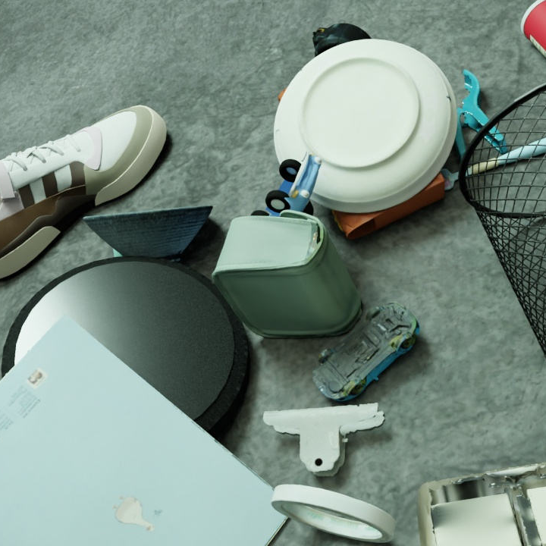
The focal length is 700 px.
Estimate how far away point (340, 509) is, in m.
0.510
